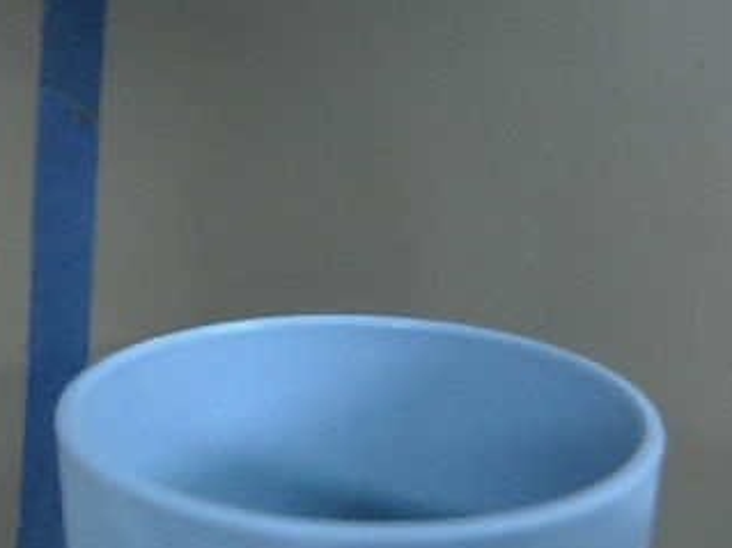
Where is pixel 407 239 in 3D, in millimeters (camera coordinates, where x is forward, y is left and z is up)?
(183, -7, 6)

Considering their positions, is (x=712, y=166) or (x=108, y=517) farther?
(x=712, y=166)

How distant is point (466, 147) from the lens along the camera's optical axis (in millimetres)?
182

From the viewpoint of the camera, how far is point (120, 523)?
136 millimetres

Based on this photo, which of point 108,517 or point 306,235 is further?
point 306,235

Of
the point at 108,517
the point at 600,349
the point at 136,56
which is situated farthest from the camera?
the point at 600,349

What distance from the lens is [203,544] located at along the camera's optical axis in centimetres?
12.9

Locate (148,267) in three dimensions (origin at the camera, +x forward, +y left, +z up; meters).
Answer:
(0.177, 0.036, 0.001)

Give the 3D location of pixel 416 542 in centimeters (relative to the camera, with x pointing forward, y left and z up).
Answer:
(13.3, -0.6, -3.3)

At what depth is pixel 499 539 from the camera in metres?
0.141

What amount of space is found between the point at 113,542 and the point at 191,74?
0.076 meters

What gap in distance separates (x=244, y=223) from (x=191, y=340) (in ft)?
0.070

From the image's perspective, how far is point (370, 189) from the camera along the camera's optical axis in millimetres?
180

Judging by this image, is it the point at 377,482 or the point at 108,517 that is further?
the point at 377,482

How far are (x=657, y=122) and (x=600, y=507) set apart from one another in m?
0.067

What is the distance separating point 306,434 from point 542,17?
0.081m

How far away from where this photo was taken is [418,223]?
183 mm

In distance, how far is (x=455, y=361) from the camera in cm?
18.4

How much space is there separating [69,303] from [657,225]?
0.334 feet

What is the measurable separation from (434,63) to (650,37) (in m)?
0.037

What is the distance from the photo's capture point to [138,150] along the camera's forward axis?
173 millimetres

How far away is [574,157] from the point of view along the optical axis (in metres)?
0.185

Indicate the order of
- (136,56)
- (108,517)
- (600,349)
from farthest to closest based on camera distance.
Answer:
(600,349) → (136,56) → (108,517)
